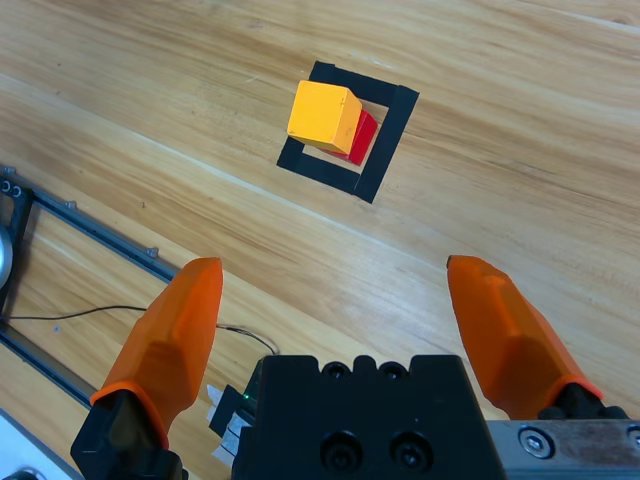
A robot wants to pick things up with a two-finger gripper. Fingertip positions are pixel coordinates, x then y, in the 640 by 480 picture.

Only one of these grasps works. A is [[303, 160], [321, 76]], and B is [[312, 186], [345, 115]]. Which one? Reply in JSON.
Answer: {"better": "A", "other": "finger_hits_object"}

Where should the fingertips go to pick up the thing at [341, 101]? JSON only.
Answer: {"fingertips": [[320, 162], [341, 82]]}

